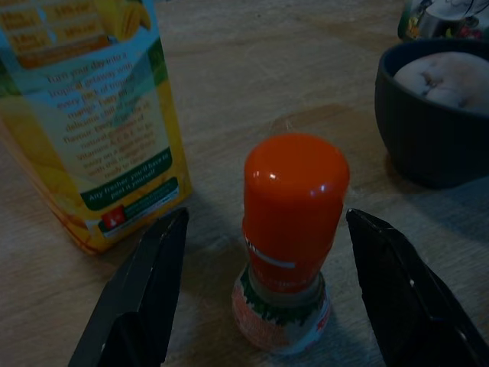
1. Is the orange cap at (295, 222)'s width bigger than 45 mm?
no
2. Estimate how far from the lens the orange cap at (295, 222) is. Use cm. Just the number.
7.5
